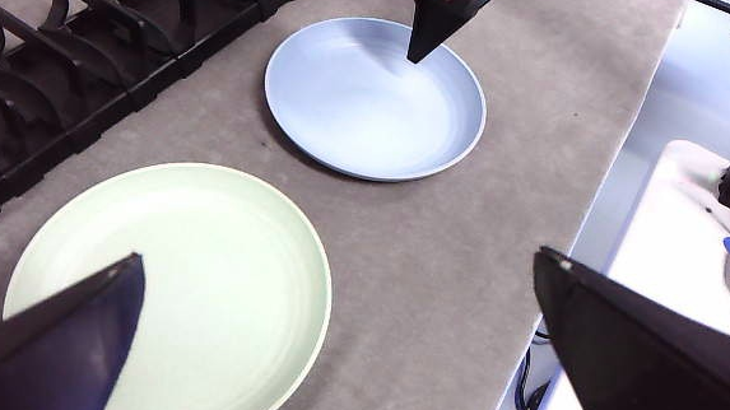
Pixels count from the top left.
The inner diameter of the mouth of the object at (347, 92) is 19 cm.
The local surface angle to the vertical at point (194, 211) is 73°.
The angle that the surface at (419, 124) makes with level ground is 1°.
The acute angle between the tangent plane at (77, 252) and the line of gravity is 59°.
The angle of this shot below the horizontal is 54°.
